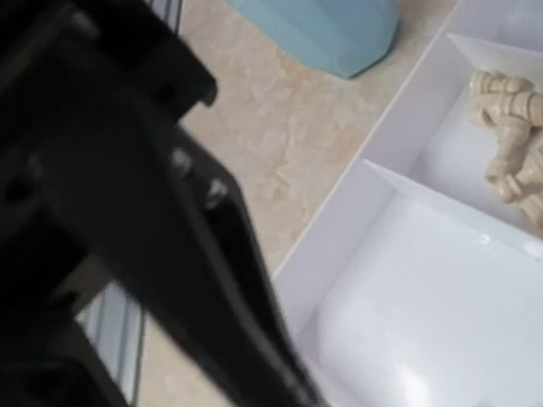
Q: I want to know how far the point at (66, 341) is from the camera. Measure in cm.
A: roughly 16 centimeters
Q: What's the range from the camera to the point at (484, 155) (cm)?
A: roughly 35 centimeters
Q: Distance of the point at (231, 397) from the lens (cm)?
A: roughly 11 centimeters
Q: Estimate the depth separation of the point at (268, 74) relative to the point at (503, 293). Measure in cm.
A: roughly 21 centimeters
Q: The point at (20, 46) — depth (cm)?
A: roughly 12 centimeters
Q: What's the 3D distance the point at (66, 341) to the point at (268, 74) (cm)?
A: roughly 39 centimeters
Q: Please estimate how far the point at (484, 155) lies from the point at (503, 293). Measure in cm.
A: roughly 8 centimeters
